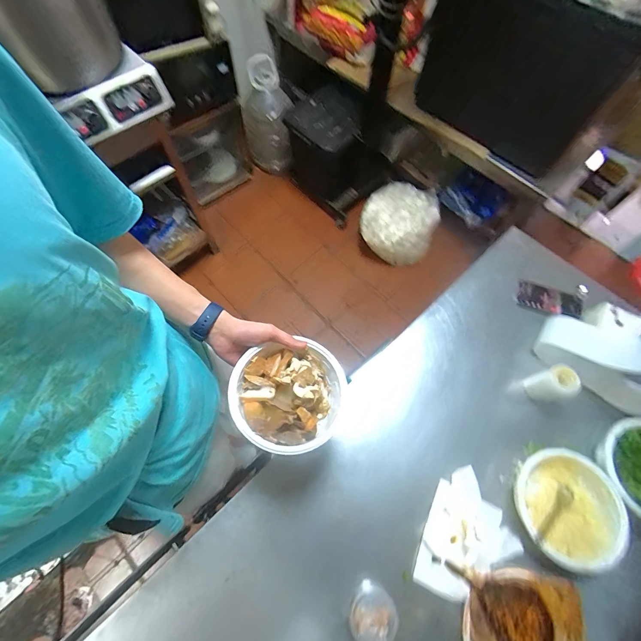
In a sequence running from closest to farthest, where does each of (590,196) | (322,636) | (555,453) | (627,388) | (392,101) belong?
1. (322,636)
2. (555,453)
3. (627,388)
4. (392,101)
5. (590,196)

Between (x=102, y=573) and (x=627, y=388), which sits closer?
(x=627, y=388)

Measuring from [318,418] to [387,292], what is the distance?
124.8 centimetres

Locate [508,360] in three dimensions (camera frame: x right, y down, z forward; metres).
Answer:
(0.425, 0.091, 0.713)

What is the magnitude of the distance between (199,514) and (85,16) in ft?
4.352

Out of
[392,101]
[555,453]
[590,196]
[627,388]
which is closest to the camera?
[555,453]

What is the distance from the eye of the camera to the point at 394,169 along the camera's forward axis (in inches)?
75.77

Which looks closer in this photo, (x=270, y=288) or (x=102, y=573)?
(x=102, y=573)

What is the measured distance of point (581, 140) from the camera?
1.338m

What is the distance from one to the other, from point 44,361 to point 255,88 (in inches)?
75.67

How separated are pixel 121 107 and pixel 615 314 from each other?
1.407 metres

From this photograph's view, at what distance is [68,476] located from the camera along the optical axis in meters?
0.234

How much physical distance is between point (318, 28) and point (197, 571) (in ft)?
7.399

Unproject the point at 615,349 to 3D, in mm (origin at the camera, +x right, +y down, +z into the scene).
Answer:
(560, 55, 599)

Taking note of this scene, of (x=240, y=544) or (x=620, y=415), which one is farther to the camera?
(x=620, y=415)

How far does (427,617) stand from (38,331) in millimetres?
672

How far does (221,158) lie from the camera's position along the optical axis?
6.185 ft

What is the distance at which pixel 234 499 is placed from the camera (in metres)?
0.562

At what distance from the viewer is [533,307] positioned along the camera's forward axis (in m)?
0.725

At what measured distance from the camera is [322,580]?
54.1 centimetres

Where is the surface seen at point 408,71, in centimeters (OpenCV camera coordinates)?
(44.9, -127.0, 160.1)

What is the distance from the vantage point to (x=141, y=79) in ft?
3.079

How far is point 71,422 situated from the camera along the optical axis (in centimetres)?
24.8
